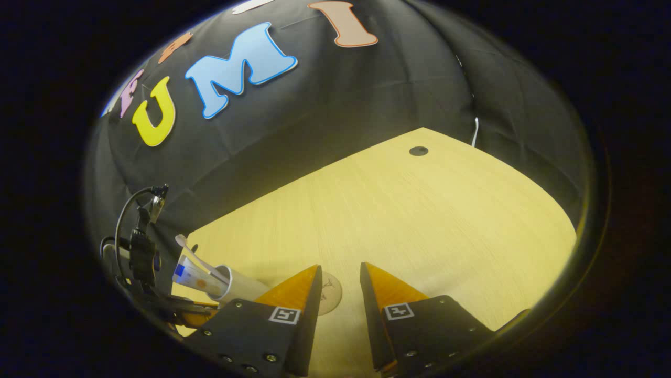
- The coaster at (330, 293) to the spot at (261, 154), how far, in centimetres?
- around 48.1 cm
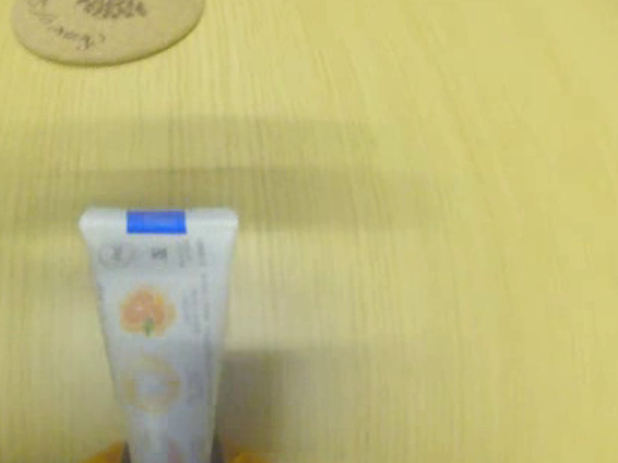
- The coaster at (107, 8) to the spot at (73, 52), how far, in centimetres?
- around 3.7 cm
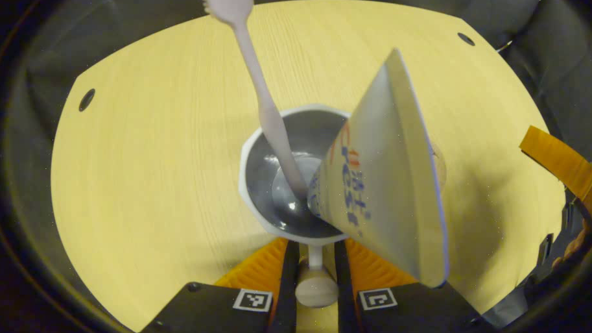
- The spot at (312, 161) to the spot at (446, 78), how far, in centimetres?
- around 23.2 cm
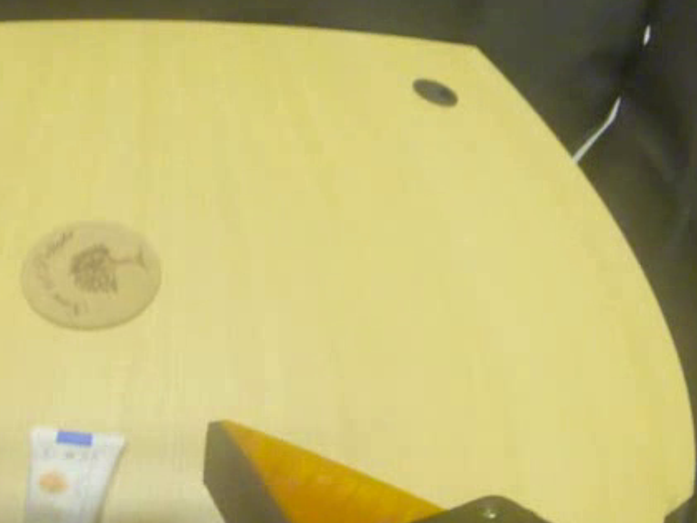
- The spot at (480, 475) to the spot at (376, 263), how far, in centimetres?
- around 18.0 cm
